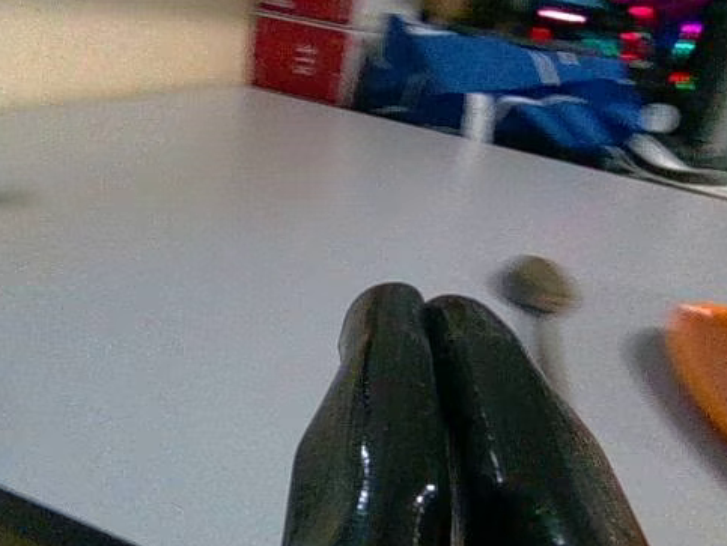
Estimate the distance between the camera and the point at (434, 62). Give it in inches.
31.3 inches.
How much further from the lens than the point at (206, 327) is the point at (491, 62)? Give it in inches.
21.0 inches.
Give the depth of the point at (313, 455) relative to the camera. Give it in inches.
2.5 inches.
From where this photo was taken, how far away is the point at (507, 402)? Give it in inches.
2.6 inches.
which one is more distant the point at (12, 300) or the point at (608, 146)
The point at (608, 146).
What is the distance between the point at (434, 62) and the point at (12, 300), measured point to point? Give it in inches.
25.8 inches.
